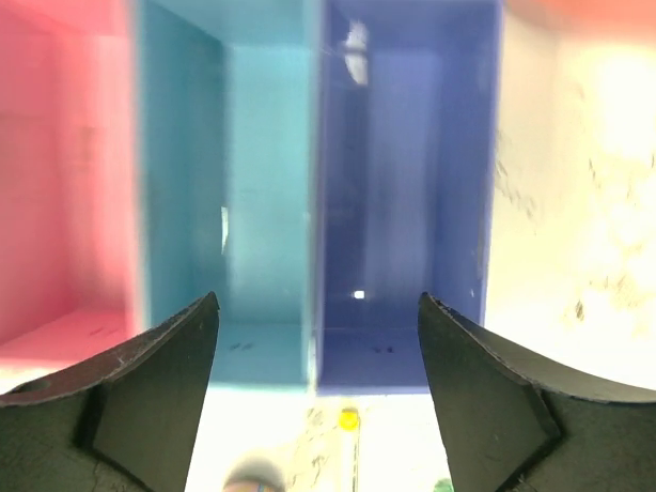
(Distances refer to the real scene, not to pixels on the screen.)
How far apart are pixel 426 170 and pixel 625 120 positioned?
0.389 feet

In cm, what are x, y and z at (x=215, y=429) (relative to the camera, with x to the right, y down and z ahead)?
(-7.2, 11.6, 26.3)

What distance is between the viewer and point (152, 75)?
0.172m

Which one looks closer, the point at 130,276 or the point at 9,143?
the point at 9,143

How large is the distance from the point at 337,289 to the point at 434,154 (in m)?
0.096

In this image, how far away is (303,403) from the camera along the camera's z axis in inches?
10.29

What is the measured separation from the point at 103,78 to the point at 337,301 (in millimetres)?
184

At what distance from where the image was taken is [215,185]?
0.788 ft

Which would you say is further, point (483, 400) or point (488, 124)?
point (488, 124)

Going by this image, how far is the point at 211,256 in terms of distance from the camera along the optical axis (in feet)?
0.804

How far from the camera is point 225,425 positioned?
10.34 inches

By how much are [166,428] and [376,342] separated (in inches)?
5.91

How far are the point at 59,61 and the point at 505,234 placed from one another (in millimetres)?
269

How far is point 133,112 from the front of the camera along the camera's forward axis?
165mm

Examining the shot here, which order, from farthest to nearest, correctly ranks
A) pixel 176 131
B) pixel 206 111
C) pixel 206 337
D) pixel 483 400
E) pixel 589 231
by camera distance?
pixel 589 231, pixel 206 111, pixel 176 131, pixel 206 337, pixel 483 400

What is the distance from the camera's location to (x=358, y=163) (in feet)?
0.794

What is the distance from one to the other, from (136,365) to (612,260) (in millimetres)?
270

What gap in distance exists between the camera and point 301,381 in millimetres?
185

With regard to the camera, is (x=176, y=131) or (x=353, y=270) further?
(x=353, y=270)

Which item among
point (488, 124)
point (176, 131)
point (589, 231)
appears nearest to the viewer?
point (488, 124)

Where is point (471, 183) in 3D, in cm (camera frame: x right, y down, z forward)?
(6.6, -2.9, 19.3)

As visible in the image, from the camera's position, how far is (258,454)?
0.265m

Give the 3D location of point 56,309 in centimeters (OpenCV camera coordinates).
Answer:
(-15.2, 3.5, 22.9)
